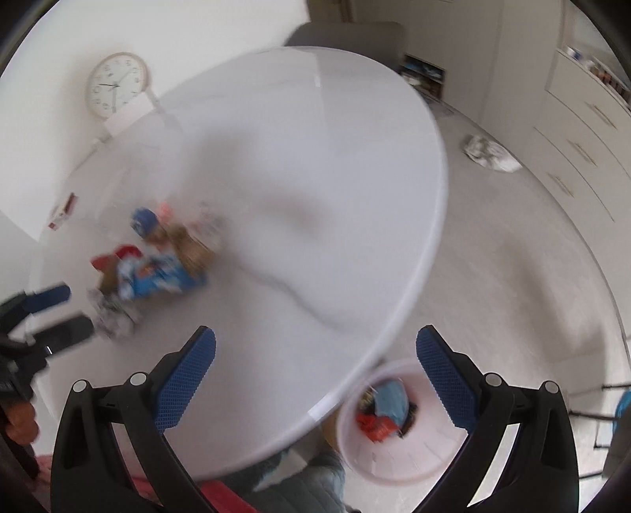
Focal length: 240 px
* **estimated depth of the floor located at x=486, y=230:** 99 cm
* **the bin located at x=394, y=430 camera distance:** 47 cm
* **which nearer the surface at x=315, y=269 vs the surface at x=328, y=146:** the surface at x=315, y=269
* **camera-to-surface at x=432, y=317 distance:** 88 cm
* **the bin located at x=394, y=430 ↔ the surface at x=432, y=317 distance:** 53 cm
